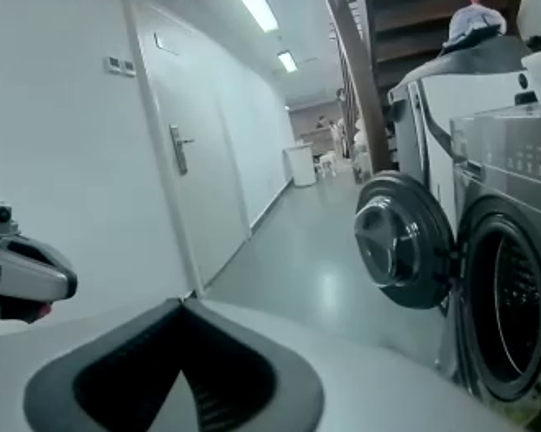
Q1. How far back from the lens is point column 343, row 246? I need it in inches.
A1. Approximately 82.4 in.

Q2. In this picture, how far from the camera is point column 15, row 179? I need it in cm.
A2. Approximately 52.1 cm.

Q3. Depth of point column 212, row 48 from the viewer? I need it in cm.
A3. Approximately 228.6 cm.

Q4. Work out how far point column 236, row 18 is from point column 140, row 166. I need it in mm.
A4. Approximately 2857 mm.

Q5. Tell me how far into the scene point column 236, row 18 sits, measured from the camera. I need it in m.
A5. Approximately 2.711 m.

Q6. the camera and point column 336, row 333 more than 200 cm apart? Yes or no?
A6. No.

